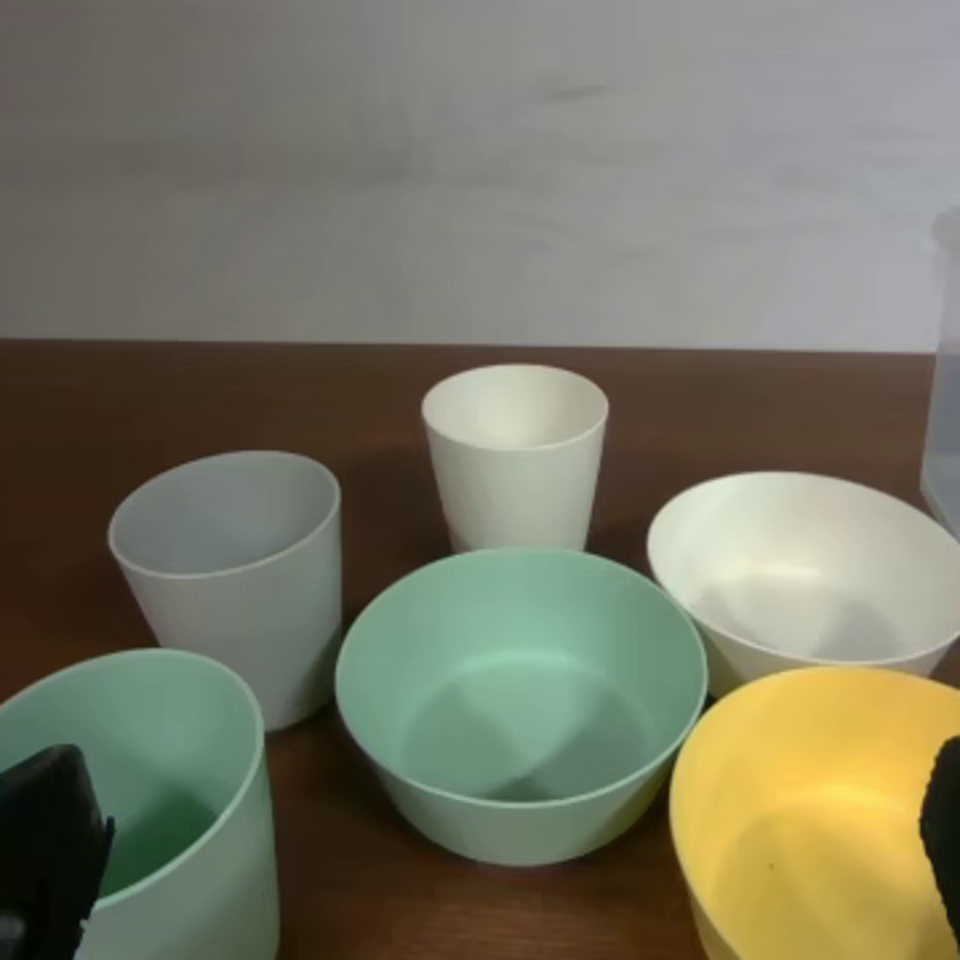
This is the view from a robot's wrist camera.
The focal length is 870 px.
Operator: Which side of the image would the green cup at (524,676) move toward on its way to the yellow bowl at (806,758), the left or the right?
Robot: right
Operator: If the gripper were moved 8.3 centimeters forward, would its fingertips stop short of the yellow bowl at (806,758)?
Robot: yes
